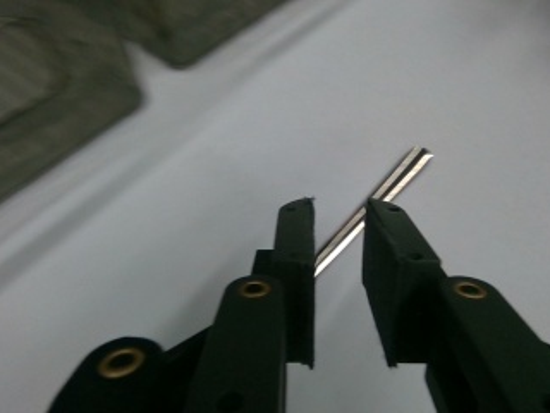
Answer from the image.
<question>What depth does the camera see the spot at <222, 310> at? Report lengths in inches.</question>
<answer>2.6</answer>
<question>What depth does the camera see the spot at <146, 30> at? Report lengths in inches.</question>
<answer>7.8</answer>
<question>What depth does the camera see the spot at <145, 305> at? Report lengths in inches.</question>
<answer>5.6</answer>
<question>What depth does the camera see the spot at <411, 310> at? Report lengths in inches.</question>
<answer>3.0</answer>
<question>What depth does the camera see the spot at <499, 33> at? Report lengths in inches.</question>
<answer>9.2</answer>
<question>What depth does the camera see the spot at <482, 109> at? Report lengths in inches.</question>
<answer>7.8</answer>
